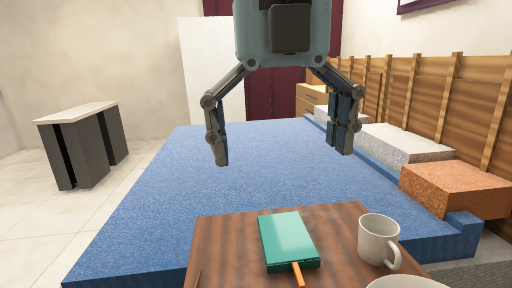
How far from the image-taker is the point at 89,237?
6.211 feet

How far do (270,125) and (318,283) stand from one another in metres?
1.927

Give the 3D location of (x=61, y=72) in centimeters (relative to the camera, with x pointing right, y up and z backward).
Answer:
(-296.0, 108.8, -377.1)

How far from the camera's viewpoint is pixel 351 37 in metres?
3.683

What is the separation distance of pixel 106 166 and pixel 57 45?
219.4 centimetres

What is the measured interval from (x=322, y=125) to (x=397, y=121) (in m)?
0.677

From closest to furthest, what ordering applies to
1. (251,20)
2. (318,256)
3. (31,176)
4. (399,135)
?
(251,20) < (318,256) < (399,135) < (31,176)

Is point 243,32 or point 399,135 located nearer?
point 243,32

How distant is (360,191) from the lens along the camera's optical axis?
3.813 feet

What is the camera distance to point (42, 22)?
3542 millimetres

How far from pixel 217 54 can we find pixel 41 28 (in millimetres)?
2645

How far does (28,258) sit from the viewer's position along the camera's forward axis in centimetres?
171.1

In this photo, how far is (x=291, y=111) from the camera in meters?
4.289

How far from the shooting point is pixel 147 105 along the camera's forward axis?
13.347ft

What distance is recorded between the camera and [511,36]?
163.4 centimetres

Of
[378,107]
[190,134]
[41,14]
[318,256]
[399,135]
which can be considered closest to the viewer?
[318,256]

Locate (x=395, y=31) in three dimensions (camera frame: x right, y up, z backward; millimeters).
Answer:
(1537, 1240, -2731)

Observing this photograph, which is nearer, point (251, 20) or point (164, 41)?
point (251, 20)

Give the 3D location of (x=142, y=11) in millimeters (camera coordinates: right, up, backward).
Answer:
(-1668, 1947, -3641)

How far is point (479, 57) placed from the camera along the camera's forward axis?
104.4cm

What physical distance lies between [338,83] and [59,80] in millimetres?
4808

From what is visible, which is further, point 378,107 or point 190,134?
point 190,134

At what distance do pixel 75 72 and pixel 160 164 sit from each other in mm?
3317
